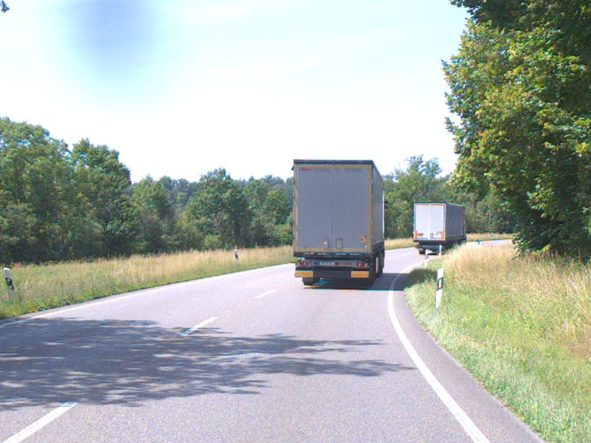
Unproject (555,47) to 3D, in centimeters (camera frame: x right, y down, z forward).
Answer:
(289, -185, 1221)

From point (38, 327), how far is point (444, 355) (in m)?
7.92

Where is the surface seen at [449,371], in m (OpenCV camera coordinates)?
(1.87, 1.75, 13.36)

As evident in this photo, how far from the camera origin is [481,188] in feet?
145

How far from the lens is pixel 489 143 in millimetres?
31935

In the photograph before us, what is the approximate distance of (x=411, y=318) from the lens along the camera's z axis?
73.6 ft

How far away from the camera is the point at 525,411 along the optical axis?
9929mm

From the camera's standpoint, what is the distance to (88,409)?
1008cm

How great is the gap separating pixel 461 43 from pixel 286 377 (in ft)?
76.2

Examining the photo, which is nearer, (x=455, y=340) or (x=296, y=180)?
(x=455, y=340)

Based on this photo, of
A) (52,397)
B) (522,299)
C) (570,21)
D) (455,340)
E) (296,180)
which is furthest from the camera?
(296,180)

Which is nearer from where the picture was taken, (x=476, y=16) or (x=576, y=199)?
(x=476, y=16)

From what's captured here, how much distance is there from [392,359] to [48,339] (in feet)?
19.0

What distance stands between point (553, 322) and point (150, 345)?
6.88 m

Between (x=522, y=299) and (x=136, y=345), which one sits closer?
(x=136, y=345)

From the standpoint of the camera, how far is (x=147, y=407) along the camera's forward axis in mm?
10230

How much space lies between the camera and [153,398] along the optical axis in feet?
35.5

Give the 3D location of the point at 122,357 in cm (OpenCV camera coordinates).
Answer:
(-229, 172, 1456)

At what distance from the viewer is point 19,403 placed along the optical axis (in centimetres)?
1058

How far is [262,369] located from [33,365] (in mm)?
2840

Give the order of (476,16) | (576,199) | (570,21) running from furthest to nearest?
(576,199), (476,16), (570,21)

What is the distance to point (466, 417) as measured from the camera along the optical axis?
9862 millimetres

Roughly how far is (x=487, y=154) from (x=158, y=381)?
20.8 m
